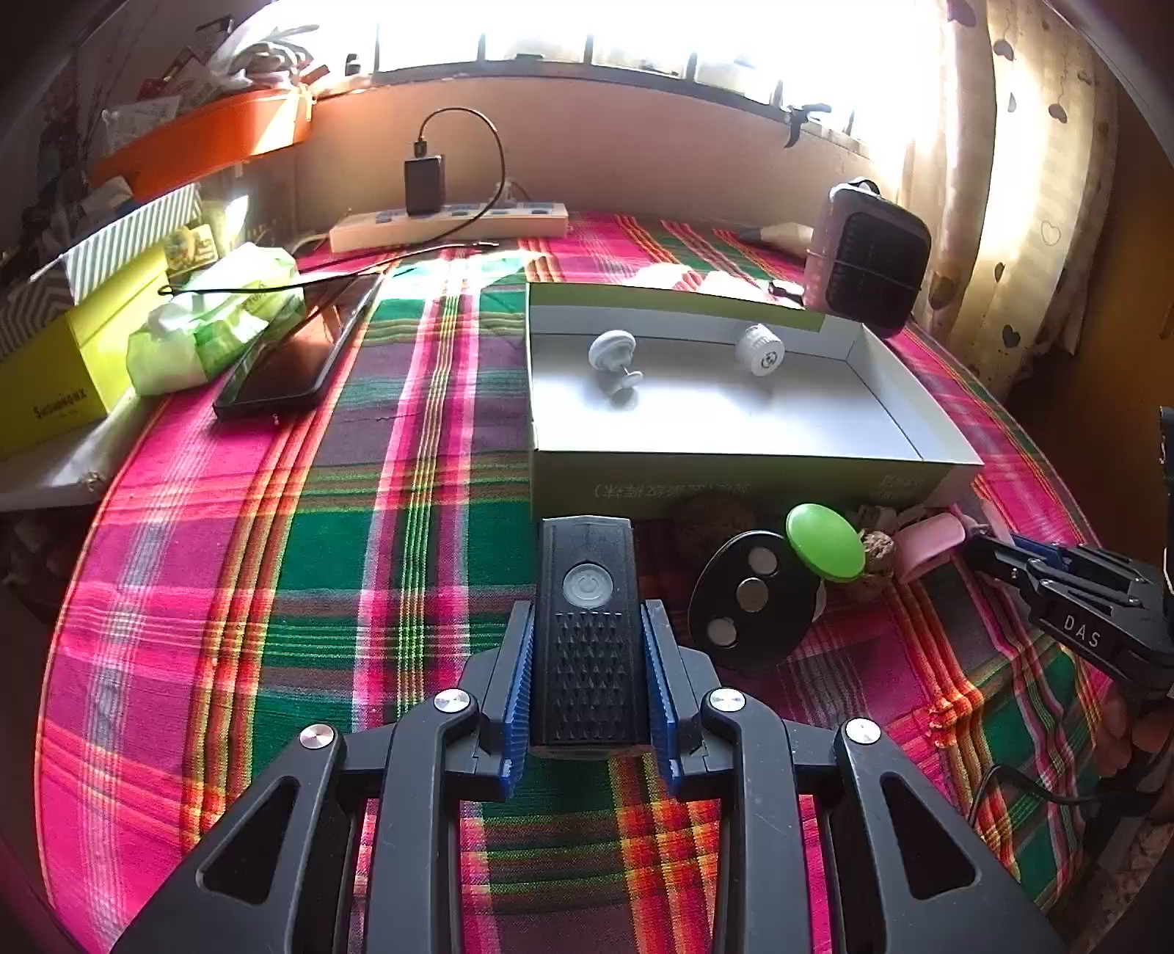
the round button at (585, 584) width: 1.3 centimetres
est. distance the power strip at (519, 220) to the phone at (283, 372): 29.2 centimetres
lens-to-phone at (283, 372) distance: 20.8 centimetres
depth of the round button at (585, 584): 11.3 centimetres
